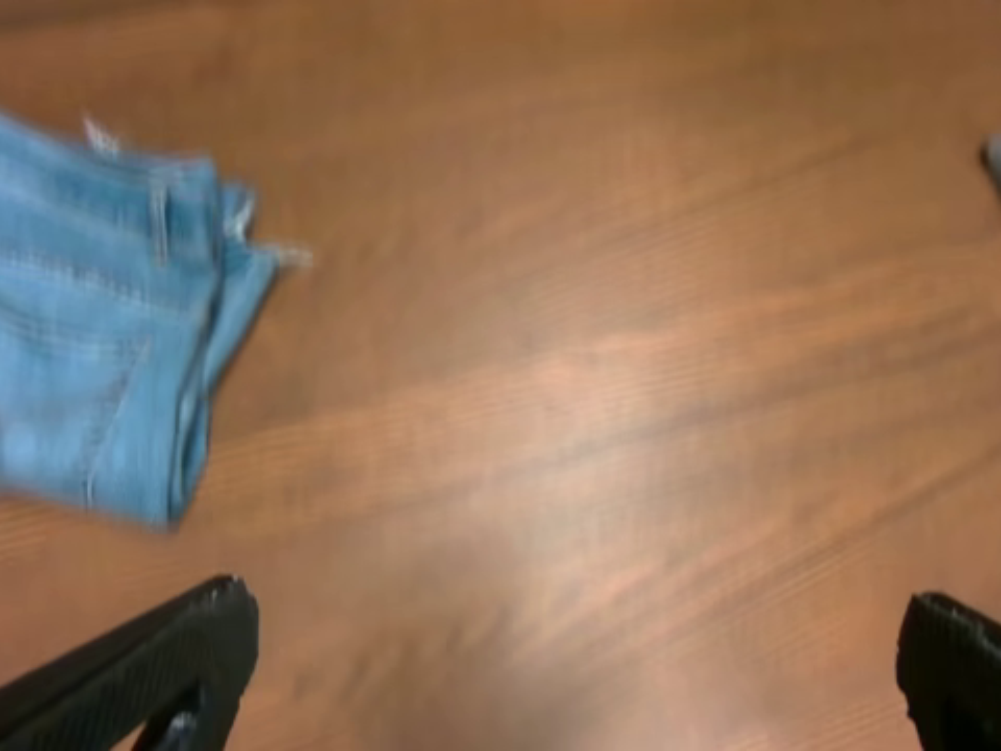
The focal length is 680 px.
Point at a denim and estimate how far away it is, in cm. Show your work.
Location: (90, 274)
Edges: (35, 493), (116, 150)
Size in the image = sqrt((116 - 35)^2 + (493 - 150)^2) = 352 px
Actual size ≈ 23.0 cm
Depth = focal length * actual size / size in the image = 680 * 23.0 / 352 = 44.4 cm
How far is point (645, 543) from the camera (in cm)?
46.7
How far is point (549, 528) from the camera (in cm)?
46.2
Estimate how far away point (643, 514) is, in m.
0.47
